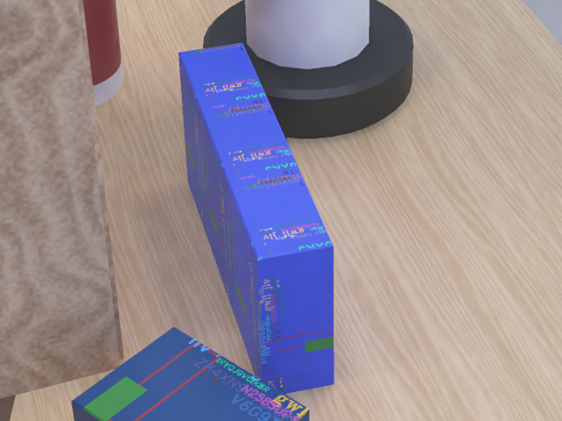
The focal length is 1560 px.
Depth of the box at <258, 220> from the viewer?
733 mm

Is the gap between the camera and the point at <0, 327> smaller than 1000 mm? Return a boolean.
True

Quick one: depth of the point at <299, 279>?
725 mm

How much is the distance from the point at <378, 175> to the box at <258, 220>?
191 mm

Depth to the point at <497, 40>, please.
1026 mm

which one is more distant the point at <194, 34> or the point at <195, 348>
The point at <194, 34>

